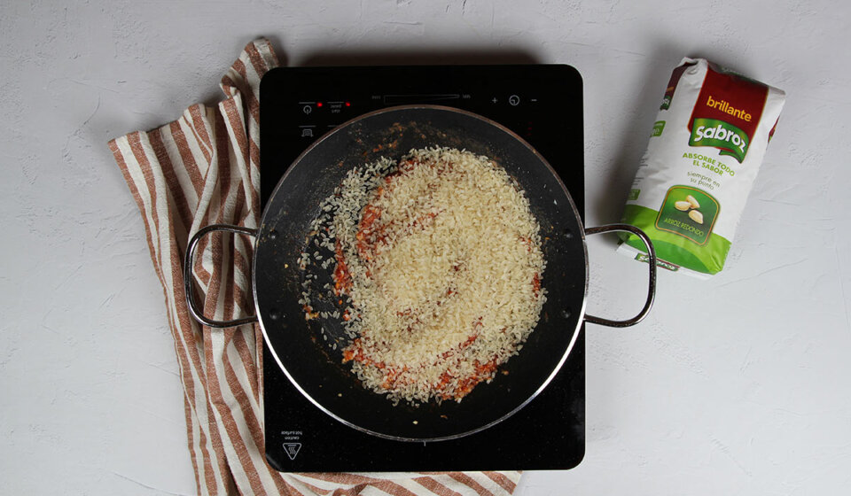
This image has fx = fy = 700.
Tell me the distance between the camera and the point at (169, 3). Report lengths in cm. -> 65.8
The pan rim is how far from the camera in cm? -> 59.6
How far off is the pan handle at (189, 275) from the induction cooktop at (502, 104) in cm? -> 30.8
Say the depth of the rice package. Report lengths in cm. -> 59.7
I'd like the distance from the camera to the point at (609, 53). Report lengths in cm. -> 66.1
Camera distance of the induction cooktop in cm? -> 62.5
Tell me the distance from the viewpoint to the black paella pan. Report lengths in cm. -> 63.3
